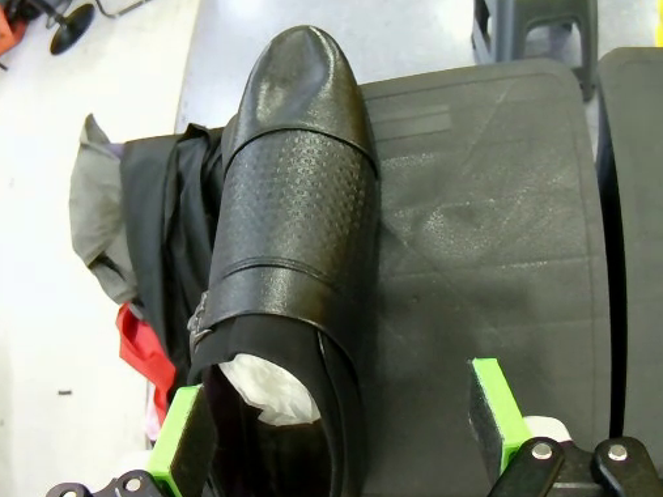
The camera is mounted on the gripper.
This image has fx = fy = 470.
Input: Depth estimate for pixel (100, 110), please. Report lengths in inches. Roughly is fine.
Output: ~76 inches
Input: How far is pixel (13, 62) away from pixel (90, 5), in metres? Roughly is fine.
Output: ~0.76 metres
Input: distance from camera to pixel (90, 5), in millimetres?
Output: ~2238 millimetres
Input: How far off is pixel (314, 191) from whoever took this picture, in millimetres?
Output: ~210 millimetres
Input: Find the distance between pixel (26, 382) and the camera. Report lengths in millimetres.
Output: ~1648 millimetres
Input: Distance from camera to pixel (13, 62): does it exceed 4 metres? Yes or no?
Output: no
